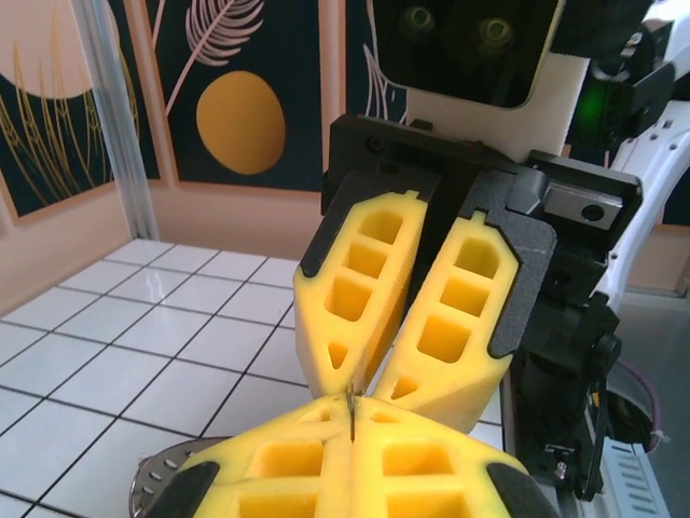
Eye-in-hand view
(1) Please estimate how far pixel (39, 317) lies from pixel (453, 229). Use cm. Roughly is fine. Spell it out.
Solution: seventy centimetres
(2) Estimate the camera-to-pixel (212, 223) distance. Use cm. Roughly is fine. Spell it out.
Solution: eighty-eight centimetres
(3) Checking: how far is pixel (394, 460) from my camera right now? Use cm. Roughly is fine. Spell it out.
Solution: seven centimetres
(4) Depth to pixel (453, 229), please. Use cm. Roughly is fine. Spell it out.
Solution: twelve centimetres
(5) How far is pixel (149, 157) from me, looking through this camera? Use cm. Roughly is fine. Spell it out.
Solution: eighty-five centimetres
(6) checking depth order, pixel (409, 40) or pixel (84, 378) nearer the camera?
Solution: pixel (409, 40)
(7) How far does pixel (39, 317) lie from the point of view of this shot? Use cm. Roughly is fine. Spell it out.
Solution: sixty-two centimetres
